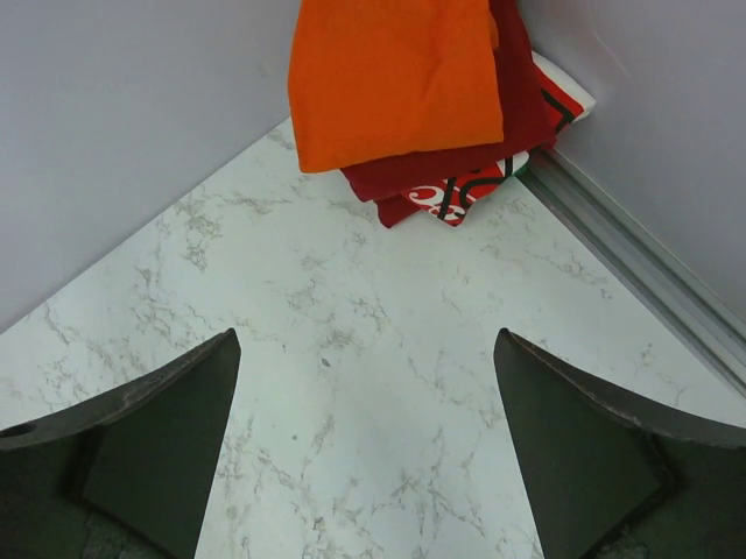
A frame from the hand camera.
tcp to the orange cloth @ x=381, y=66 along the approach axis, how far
27.8 centimeters from the fingertips.

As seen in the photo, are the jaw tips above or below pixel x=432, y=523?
The jaw tips appear above pixel x=432, y=523 in the photo.

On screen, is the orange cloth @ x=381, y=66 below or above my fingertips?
In the picture, the orange cloth @ x=381, y=66 is above the fingertips.

